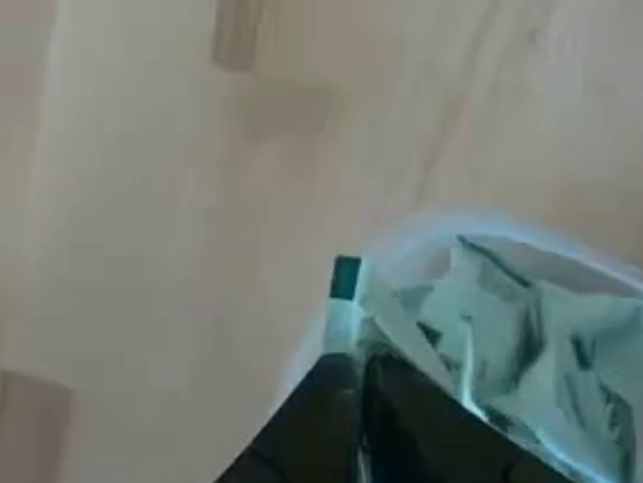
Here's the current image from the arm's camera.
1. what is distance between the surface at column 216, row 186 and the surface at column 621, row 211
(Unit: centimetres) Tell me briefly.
Straight line: 10.2 centimetres.
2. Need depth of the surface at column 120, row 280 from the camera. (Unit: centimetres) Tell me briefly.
Its depth is about 20.3 centimetres.
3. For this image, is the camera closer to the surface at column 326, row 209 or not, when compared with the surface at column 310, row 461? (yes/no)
no
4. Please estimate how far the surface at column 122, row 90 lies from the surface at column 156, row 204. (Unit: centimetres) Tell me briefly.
About 3.2 centimetres.
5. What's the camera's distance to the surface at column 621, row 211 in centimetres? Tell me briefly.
Roughly 18.3 centimetres.
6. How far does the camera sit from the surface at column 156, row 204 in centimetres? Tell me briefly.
The surface at column 156, row 204 sits about 19.8 centimetres away.
